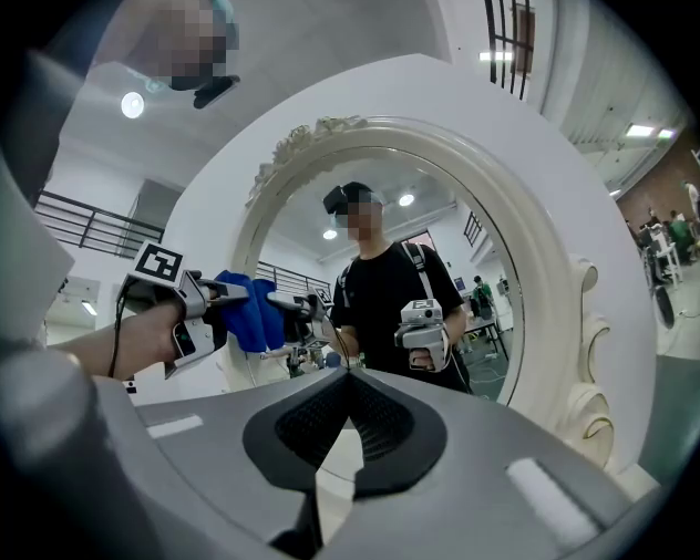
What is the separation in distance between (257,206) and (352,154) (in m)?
0.227

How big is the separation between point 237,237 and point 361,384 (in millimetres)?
378

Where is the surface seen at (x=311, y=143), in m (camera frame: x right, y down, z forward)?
(-0.073, -0.265, 0.267)

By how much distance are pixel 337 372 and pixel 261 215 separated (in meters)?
0.368

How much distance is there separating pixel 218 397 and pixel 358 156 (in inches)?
14.54

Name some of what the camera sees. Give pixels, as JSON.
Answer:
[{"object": "glass", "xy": [439, 263]}]

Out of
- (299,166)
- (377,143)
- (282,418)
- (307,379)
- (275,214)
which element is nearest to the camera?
(282,418)

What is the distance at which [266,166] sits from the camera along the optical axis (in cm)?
30.1

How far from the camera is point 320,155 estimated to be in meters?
0.287

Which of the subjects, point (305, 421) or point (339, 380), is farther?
point (339, 380)

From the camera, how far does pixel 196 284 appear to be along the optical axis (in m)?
0.177

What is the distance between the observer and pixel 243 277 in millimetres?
292

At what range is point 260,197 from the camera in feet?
1.047

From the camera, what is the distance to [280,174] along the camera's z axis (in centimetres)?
30.6

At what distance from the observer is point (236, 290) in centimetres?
25.3

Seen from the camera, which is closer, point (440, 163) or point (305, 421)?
point (305, 421)

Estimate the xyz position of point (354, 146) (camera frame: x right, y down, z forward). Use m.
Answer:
(0.009, -0.241, 0.256)

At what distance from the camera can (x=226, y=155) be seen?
2.582 feet
